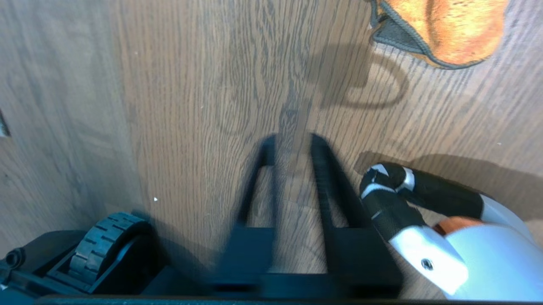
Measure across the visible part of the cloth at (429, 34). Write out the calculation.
Physical size: about 9.8 cm
Endpoints: (372, 34), (502, 34)
Size in pixels = 502 - 372 = 130 px
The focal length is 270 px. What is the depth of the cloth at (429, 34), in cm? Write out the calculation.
Distance = focal length * physical size / size in pixels = 270 * 9.8 / 130 = 20.4 cm
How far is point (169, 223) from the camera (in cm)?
49.8
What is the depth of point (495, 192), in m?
0.29
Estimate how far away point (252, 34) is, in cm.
28.9
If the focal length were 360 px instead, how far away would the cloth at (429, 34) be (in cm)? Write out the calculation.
Distance = focal length * physical size / size in pixels = 360 * 9.8 / 130 = 27.1 cm
